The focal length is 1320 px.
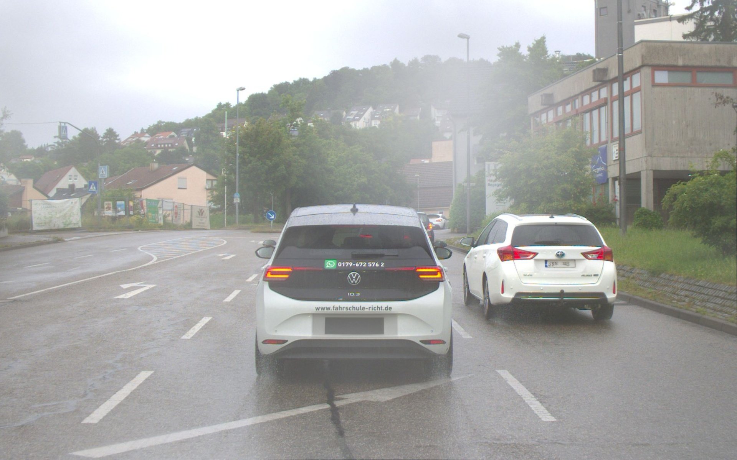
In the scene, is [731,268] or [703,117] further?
[703,117]

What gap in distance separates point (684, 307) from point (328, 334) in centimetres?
987

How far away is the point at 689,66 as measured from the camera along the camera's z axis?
50194 millimetres

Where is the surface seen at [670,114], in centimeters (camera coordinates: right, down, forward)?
(1159, -421, 5001)

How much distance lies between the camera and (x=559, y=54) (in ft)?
227

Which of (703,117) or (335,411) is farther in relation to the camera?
(703,117)

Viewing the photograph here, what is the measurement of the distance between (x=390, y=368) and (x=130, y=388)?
7.25 feet

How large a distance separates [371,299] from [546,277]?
20.7ft

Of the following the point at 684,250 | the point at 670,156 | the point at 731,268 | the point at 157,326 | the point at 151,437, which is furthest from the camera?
the point at 670,156

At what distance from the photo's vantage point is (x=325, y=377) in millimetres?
11319

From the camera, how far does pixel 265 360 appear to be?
35.7 ft

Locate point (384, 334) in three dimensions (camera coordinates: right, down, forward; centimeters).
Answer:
(15, 89, 1080)

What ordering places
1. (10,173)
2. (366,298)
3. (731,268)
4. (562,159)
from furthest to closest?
(10,173), (562,159), (731,268), (366,298)

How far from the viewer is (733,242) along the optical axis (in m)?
22.2

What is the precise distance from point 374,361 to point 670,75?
41.6 meters

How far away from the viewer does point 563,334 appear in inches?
653

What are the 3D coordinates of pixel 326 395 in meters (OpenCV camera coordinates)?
(-0.32, 1.39, 10.79)

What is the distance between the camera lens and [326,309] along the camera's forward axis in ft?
35.5

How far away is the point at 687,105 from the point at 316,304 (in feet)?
137

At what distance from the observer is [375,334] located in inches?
426

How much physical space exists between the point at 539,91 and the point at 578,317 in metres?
52.2

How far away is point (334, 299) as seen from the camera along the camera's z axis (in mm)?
10823
